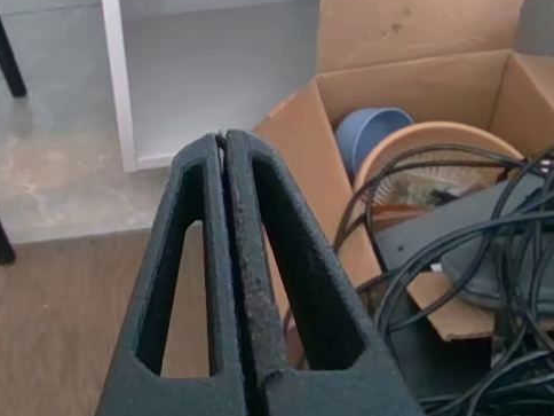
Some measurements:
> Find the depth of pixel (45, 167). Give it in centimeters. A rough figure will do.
110
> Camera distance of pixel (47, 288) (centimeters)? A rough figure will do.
95
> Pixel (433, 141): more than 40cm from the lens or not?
yes
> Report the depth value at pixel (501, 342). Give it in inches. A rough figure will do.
22
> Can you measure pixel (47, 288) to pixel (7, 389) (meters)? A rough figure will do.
0.15
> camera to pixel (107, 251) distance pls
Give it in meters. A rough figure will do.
1.00
